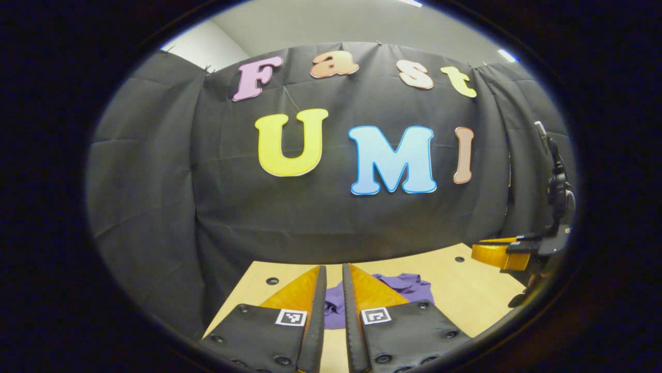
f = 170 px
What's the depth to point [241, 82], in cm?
66.6 centimeters.
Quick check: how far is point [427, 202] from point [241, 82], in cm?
123.6 centimeters.
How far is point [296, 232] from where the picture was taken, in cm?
70.8 centimeters.
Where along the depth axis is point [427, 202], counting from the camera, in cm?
65.3 centimeters.
